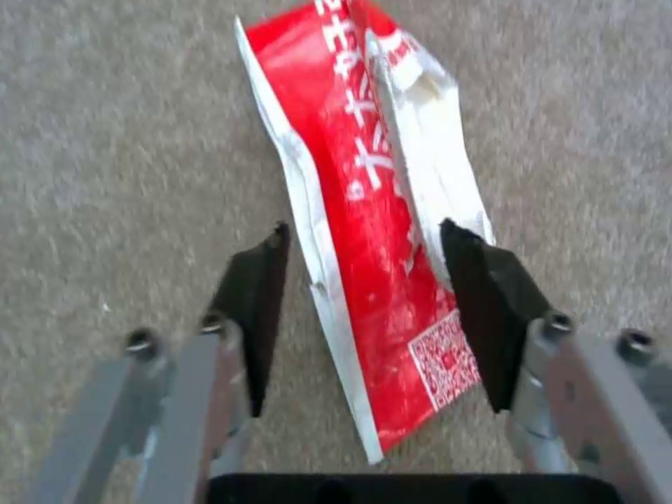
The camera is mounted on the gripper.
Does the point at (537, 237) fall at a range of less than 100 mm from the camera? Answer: No
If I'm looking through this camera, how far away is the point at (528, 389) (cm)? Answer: 8.2 cm
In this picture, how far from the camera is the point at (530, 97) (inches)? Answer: 7.9 in
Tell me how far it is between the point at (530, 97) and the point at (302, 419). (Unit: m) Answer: 0.186 m
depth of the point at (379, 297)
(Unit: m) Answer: 0.144 m
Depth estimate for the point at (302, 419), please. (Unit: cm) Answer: 14.9 cm
